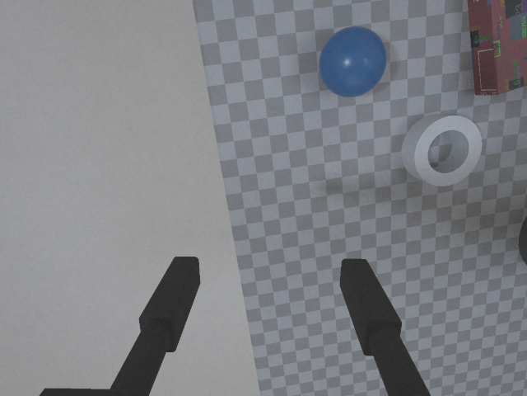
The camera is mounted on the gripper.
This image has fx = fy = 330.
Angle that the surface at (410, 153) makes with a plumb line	1°
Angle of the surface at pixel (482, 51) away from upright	0°
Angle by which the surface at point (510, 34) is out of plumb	90°
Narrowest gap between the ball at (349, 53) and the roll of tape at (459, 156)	5.2 cm
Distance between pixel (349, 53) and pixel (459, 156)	12.8 cm
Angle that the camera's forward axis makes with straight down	19°
